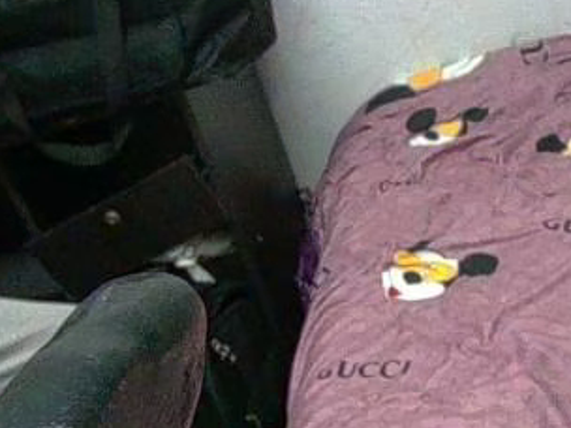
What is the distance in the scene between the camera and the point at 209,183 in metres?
1.096

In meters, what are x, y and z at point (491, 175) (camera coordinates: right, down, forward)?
(0.277, -0.053, 1.012)

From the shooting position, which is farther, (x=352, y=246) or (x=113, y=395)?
(x=352, y=246)

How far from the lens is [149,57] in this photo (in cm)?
102.1

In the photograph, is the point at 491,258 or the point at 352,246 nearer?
the point at 491,258

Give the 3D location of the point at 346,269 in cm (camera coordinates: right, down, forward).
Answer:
(7.5, 6.8, 93.4)

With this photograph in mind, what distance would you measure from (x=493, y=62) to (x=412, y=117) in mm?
183

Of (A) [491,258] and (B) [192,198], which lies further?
(B) [192,198]

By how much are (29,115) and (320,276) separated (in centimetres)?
44.0

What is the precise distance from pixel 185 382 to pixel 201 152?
1000 mm

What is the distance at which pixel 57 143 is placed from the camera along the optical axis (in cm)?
109.7

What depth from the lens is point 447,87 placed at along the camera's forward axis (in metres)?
1.273

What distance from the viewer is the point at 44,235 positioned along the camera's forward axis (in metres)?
1.158

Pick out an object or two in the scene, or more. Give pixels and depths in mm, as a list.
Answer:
- black bag (81,10): 1029 mm

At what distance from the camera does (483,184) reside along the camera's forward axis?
0.999m

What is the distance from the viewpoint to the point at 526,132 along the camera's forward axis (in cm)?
109.2

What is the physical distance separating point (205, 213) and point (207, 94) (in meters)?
0.168

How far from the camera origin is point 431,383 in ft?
2.269
